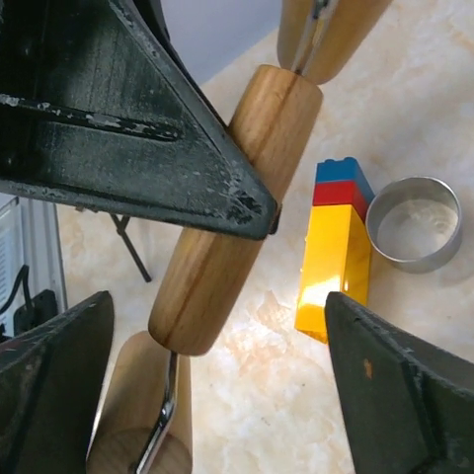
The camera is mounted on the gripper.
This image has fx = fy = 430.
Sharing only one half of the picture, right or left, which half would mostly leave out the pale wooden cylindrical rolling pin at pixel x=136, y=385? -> right
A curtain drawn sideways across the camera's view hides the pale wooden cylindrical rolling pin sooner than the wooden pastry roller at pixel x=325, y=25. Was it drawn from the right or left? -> left
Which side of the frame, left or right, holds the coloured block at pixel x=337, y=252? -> right
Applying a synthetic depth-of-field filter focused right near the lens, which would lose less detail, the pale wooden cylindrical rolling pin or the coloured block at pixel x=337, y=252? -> the pale wooden cylindrical rolling pin
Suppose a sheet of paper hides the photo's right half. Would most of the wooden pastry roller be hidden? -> yes
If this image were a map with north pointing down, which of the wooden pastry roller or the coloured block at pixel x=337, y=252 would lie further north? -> the coloured block
